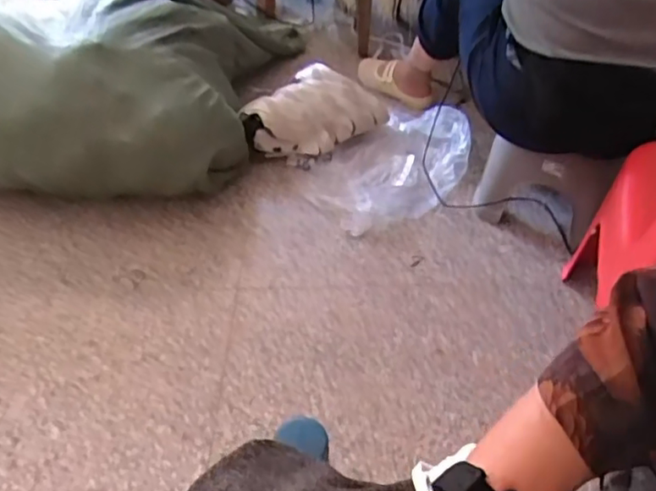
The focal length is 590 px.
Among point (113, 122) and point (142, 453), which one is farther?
point (113, 122)

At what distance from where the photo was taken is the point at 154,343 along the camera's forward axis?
105.5 centimetres

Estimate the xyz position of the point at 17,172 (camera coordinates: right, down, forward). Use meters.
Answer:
(-0.587, -0.138, 1.185)

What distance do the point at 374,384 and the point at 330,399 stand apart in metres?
0.077

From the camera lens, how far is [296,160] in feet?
4.568

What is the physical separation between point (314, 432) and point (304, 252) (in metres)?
0.511

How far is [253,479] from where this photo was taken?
0.427m

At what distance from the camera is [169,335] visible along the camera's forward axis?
106.6 cm

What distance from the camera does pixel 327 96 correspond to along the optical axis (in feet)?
4.564

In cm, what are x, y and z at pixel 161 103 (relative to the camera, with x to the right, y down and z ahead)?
(-29.8, -25.6, 109.9)

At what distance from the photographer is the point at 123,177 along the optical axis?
3.970 ft

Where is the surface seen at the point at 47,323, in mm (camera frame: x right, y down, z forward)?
(-490, 137, 1092)

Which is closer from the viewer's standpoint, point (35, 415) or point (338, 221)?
point (35, 415)

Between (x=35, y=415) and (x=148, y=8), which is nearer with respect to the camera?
(x=35, y=415)

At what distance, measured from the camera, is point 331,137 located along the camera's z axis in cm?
139.5

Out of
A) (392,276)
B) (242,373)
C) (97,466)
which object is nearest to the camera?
(97,466)

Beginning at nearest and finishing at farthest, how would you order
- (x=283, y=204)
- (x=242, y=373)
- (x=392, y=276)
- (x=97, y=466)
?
(x=97, y=466)
(x=242, y=373)
(x=392, y=276)
(x=283, y=204)

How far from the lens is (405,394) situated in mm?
963

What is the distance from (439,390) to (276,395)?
0.267m

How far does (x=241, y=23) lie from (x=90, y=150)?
0.627 meters

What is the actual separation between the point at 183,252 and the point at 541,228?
73.5 cm

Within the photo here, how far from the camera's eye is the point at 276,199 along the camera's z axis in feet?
4.305

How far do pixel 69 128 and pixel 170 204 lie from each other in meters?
0.278
